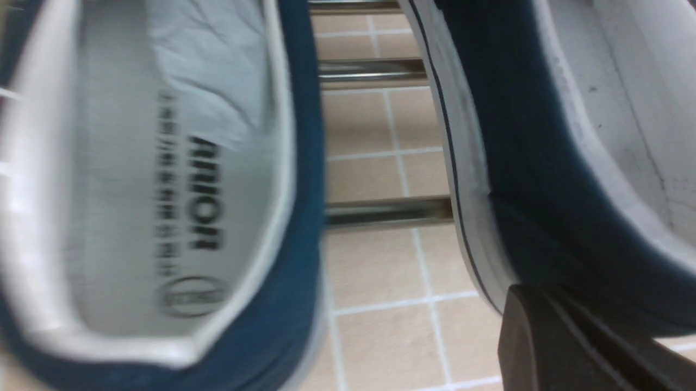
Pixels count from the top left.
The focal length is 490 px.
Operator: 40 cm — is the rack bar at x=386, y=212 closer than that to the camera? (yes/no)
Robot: yes
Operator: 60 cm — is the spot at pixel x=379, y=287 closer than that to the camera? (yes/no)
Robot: yes
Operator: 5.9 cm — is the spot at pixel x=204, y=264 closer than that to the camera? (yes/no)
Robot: no
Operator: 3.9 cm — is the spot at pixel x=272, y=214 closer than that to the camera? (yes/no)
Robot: no
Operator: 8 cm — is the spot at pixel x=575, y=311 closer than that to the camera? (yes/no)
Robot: no
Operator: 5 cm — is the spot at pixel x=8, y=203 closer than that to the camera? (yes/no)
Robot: no
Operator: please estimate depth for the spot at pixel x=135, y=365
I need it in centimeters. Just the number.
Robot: 7
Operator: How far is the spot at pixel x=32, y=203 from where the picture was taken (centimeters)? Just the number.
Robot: 9
